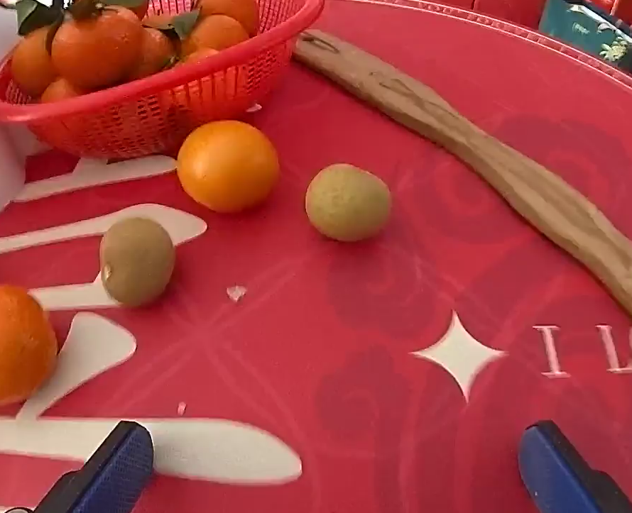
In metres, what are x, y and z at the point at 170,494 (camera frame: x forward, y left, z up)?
(0.101, 0.040, -0.063)

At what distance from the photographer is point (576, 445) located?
0.341 ft

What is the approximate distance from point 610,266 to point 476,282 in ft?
0.177

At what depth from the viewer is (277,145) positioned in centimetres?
18.5

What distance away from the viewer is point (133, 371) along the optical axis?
0.123 m

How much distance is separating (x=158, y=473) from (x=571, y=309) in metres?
0.143

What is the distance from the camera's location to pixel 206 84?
5.87 inches

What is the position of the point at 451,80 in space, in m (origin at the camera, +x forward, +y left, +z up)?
(0.221, -0.073, 0.099)

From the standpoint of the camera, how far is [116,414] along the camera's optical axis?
114 millimetres

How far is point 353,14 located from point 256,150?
0.200 meters

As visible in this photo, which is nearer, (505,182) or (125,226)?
(125,226)

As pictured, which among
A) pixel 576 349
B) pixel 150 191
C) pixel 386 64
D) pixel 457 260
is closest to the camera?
pixel 576 349

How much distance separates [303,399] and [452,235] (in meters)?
0.080

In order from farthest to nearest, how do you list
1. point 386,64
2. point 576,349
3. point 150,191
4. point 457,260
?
point 386,64 > point 150,191 > point 457,260 > point 576,349

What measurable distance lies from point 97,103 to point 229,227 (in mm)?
66

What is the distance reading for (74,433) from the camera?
0.110m

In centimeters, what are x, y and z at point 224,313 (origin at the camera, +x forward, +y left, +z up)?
(13.5, 2.9, -1.8)

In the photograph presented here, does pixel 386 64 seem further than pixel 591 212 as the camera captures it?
Yes

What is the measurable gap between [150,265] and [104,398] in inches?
1.71

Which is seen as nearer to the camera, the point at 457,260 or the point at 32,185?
the point at 457,260

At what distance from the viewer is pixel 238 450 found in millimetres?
109

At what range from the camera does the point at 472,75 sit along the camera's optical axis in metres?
0.227

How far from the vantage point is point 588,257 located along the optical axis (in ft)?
0.455
